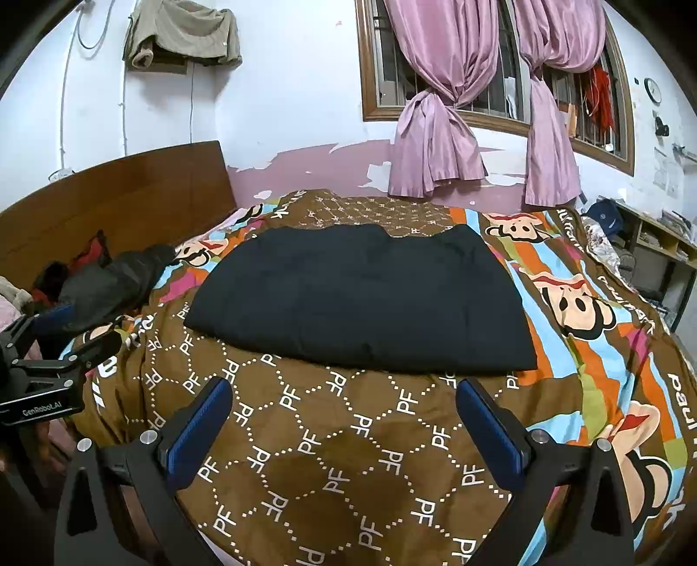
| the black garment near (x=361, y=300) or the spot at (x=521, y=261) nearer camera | The black garment near (x=361, y=300) |
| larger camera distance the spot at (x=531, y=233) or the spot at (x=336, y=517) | The spot at (x=531, y=233) |
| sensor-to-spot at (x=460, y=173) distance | 110.0 cm |
